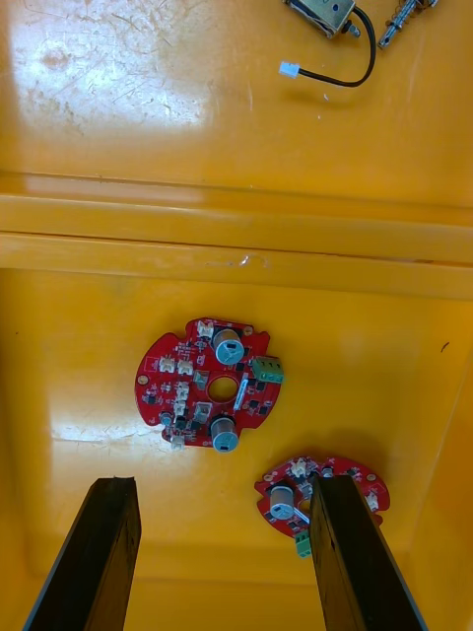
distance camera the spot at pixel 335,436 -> 265 mm
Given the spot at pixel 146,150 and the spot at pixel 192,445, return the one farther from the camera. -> The spot at pixel 192,445
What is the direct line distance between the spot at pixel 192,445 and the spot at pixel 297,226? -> 166 mm
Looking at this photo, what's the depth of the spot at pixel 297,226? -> 157 mm
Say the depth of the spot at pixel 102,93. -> 197 mm
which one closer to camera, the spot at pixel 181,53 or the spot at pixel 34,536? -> The spot at pixel 181,53
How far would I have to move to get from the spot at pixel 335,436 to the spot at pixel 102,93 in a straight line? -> 252 mm
